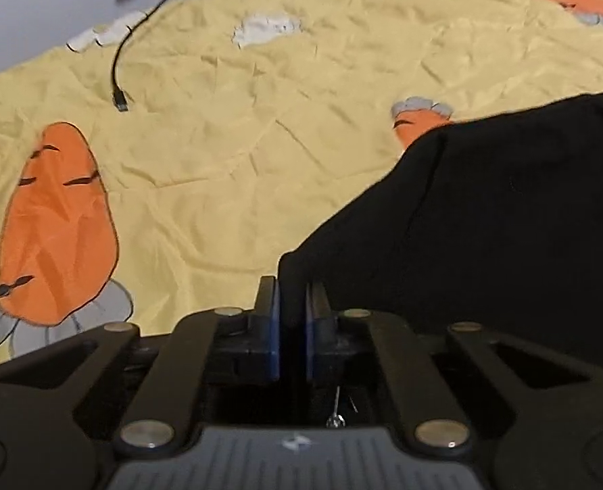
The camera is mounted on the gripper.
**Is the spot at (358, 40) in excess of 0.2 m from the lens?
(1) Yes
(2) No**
(1)

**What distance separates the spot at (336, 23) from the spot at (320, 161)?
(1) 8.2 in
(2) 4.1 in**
(1)

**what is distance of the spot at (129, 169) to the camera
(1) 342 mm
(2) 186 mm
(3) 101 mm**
(1)

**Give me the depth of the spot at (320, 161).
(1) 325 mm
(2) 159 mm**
(1)

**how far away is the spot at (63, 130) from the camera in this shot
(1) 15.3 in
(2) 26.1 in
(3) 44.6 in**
(1)

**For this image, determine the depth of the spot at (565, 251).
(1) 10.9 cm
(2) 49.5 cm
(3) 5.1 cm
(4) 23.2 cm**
(4)

